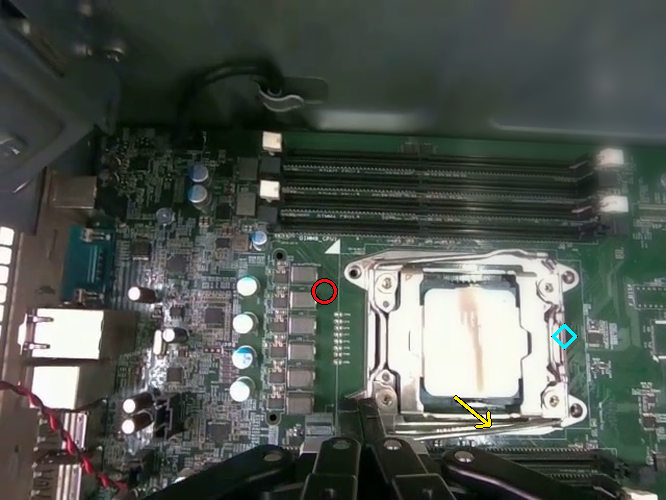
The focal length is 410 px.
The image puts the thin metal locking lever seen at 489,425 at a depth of 0.167 m.
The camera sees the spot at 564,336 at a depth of 0.171 m.
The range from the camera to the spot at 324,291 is 0.174 m.
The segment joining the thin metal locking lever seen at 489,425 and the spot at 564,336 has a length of 0.049 m.
